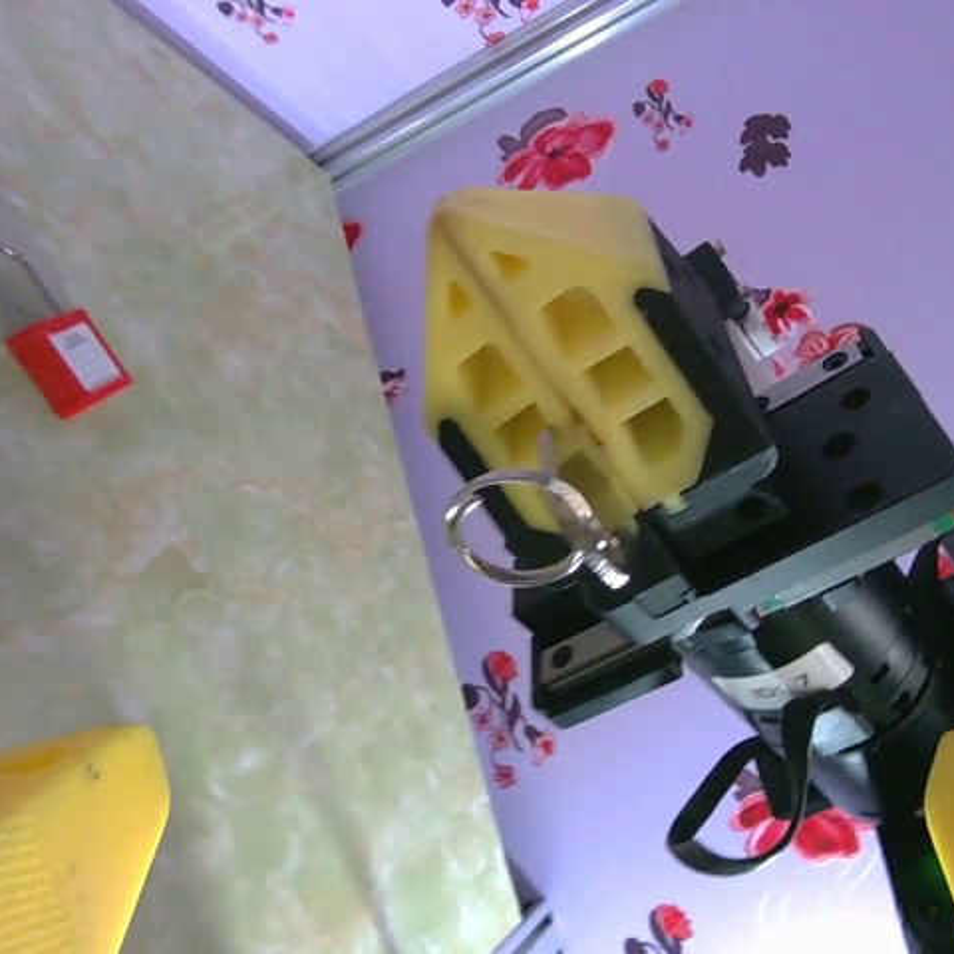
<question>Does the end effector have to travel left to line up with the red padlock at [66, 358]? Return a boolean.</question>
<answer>true</answer>
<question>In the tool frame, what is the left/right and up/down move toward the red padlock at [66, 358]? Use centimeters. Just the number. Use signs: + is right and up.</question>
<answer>(-23.5, -6.1)</answer>
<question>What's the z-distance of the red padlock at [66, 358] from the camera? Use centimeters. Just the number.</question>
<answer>37.6</answer>
